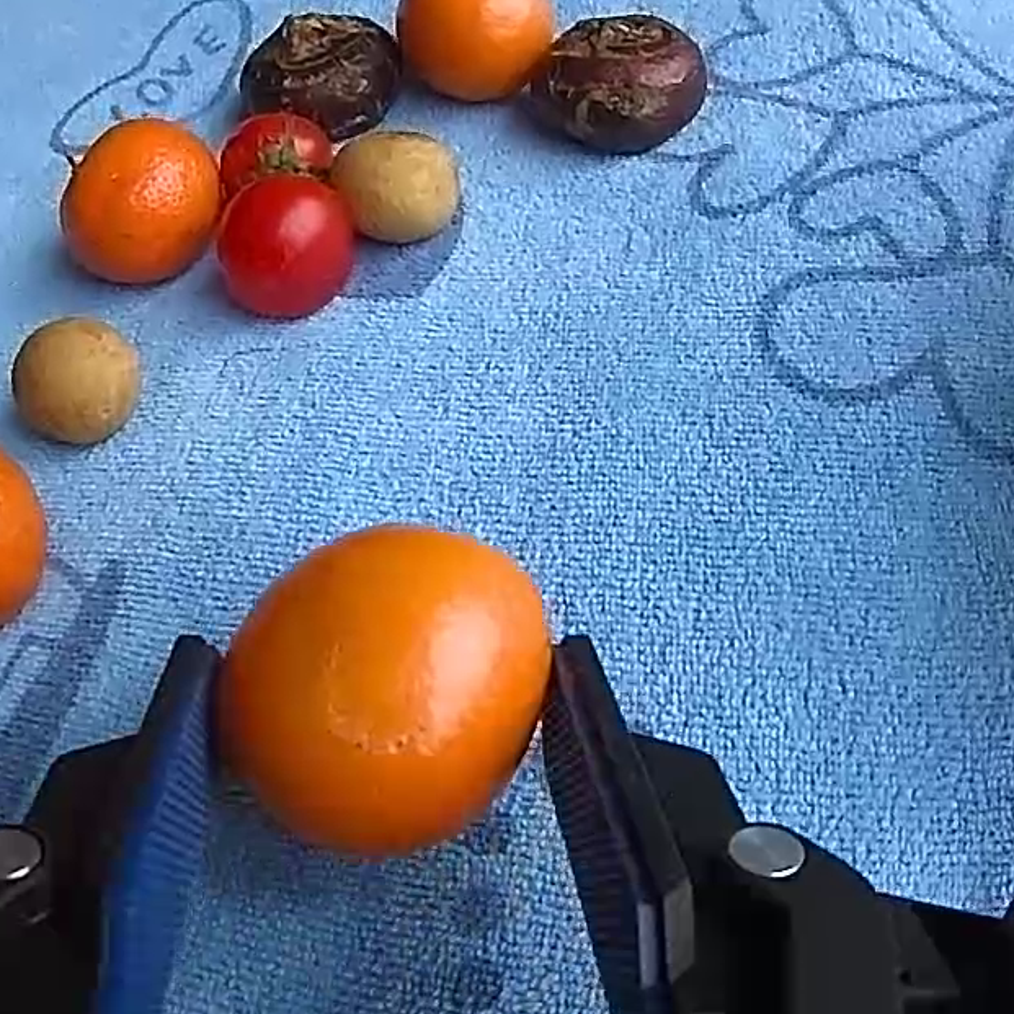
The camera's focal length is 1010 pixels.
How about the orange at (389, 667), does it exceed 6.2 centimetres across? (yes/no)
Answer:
no
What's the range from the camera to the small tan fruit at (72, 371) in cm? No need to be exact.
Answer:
19 centimetres
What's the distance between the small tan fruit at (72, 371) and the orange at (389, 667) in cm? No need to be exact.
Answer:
11 centimetres
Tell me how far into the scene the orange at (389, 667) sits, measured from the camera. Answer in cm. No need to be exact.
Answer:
10 centimetres
